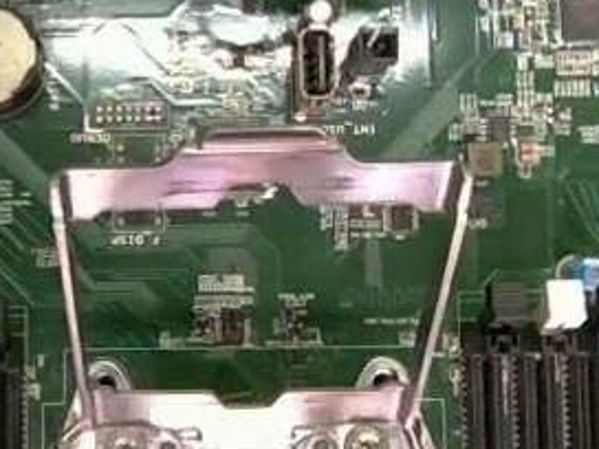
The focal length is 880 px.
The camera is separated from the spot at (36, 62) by 172 millimeters.
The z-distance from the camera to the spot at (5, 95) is 169 millimeters.
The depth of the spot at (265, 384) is 174 millimeters.
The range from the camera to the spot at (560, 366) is 176 millimeters.
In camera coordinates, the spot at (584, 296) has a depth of 172 millimeters.
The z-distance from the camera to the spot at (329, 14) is 175 millimeters.
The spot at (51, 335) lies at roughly 170 millimeters from the camera.
